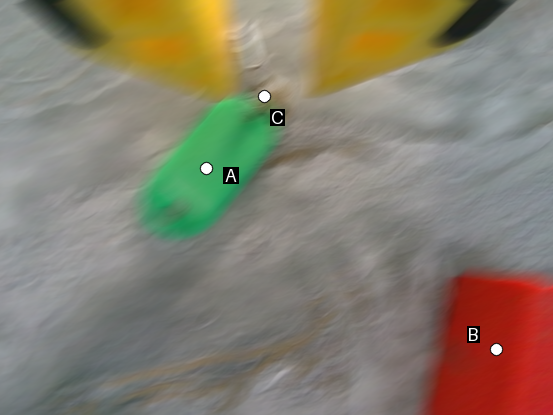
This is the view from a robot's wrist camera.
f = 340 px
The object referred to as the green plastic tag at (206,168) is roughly 4.9 centimeters long.
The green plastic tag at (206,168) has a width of 2.2 centimeters.
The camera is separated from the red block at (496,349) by 9.1 centimeters.
